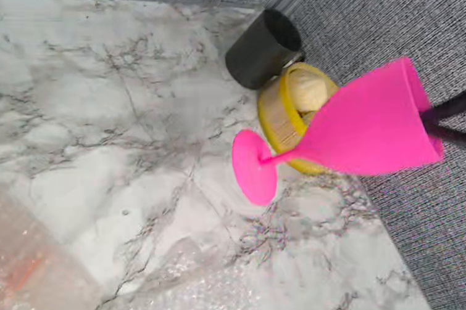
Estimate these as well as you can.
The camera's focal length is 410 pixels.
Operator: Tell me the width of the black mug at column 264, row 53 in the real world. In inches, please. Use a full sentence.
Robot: Edge to edge, the black mug at column 264, row 53 spans 3.1in.
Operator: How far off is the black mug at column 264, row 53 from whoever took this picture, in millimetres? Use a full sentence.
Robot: Looking through the camera, the black mug at column 264, row 53 is about 610mm away.
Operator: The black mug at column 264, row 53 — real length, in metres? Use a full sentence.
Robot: The estimated length of the black mug at column 264, row 53 is 0.122m.
